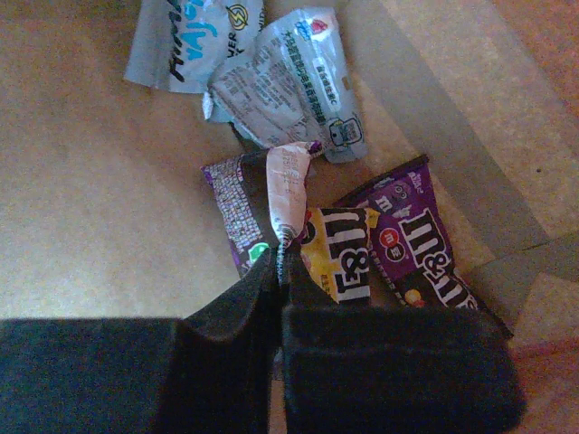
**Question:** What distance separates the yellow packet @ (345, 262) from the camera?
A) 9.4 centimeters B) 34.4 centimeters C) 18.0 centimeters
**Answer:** C) 18.0 centimeters

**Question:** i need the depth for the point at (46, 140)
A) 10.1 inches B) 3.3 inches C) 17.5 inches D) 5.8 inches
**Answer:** D) 5.8 inches

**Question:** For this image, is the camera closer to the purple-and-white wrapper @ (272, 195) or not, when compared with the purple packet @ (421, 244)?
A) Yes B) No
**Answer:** A) Yes

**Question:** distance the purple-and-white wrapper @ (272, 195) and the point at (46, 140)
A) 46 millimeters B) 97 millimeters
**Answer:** B) 97 millimeters

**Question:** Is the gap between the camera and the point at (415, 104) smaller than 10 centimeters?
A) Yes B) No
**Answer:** B) No

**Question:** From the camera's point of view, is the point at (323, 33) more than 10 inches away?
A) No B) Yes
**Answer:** A) No

